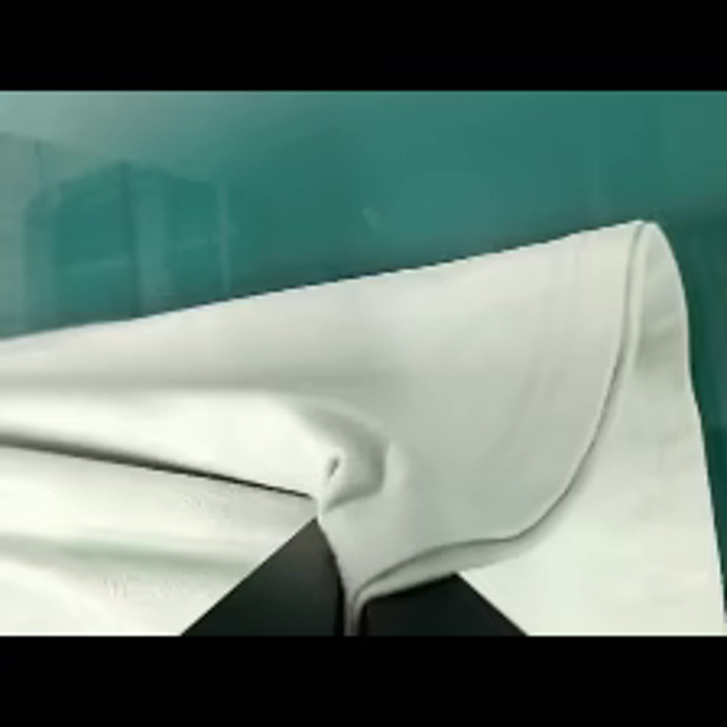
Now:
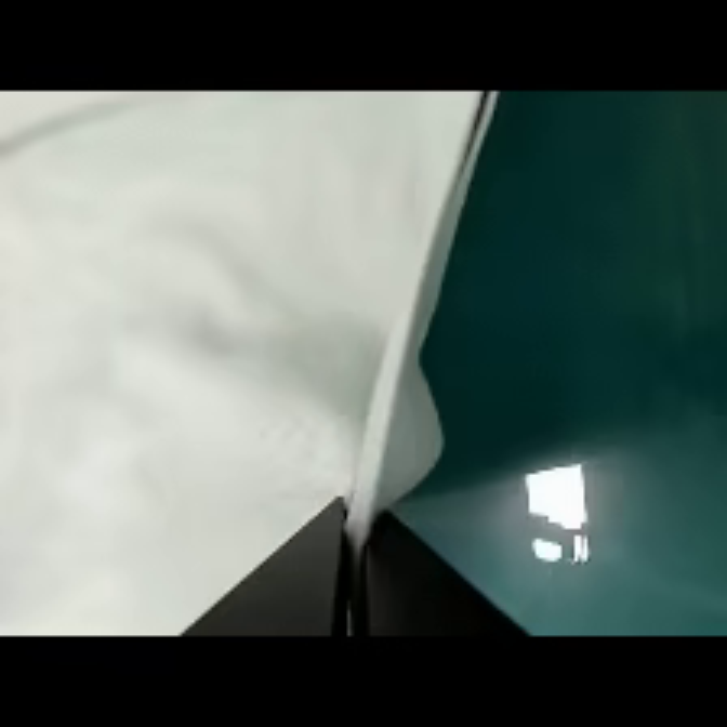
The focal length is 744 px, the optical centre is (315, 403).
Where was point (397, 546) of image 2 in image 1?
on the gripper
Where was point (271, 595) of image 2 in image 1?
on the gripper
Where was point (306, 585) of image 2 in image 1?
on the gripper
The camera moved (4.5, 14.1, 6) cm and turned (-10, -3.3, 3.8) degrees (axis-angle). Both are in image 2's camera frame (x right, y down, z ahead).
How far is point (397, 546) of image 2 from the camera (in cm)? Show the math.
Same point in image 1: it moves with the camera, so can't triangulate
Depth ≈ 13.9 cm
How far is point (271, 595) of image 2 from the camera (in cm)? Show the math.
Same point in image 1: it moves with the camera, so can't triangulate
Depth ≈ 11.8 cm
